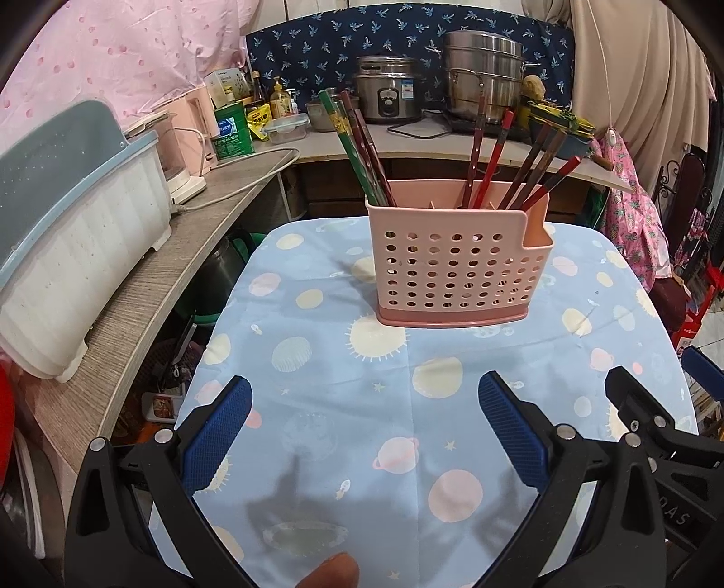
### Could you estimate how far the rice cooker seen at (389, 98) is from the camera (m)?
0.761

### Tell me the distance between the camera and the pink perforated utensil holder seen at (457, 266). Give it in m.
0.245

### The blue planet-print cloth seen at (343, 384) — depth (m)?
0.266

